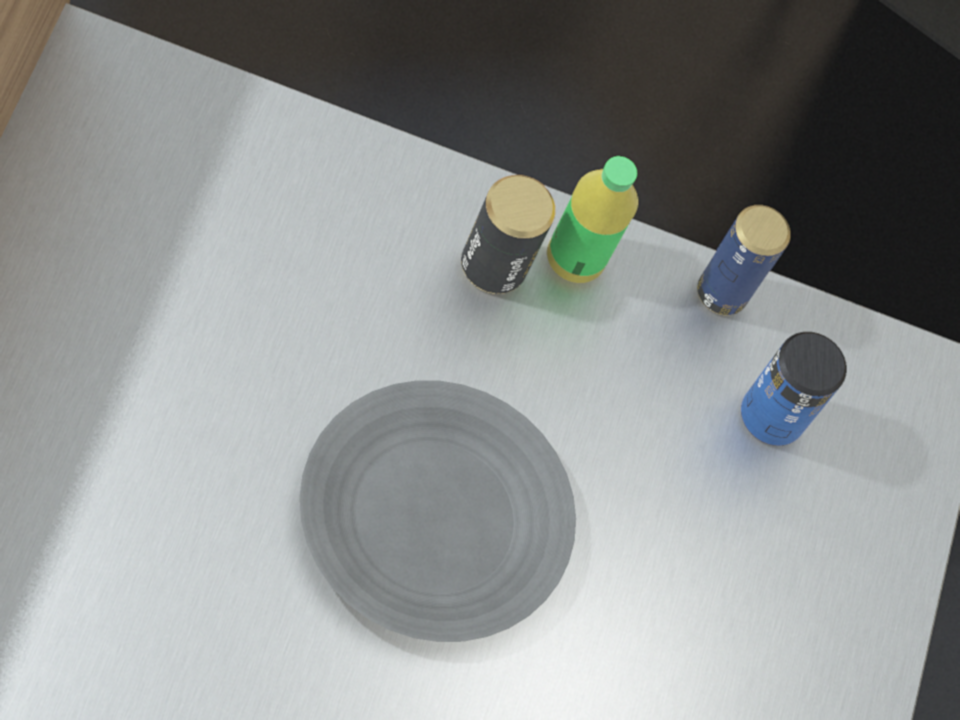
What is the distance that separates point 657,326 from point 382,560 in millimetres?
376

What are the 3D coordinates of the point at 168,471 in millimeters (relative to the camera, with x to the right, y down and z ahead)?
(-279, 100, 2156)

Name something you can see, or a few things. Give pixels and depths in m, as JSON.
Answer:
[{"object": "plate", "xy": [437, 511], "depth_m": 2.190}]

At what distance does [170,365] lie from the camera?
7.223 feet

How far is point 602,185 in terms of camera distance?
2208 millimetres

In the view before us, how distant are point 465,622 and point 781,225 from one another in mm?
478

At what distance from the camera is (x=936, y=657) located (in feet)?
10.032

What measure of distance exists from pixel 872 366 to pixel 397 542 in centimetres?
52.2

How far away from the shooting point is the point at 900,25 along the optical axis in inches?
137.16

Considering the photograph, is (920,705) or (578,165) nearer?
(920,705)

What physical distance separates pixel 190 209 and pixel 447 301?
0.848ft

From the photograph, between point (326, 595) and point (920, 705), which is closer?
point (326, 595)

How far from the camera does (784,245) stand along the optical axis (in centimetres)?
224.0

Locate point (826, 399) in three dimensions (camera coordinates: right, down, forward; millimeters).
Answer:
(318, 36, 2209)

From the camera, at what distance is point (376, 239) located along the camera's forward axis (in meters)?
2.304

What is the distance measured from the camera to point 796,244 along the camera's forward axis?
10.771ft

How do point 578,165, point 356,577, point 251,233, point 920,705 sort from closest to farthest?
1. point 356,577
2. point 251,233
3. point 920,705
4. point 578,165

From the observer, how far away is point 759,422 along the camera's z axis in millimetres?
2271
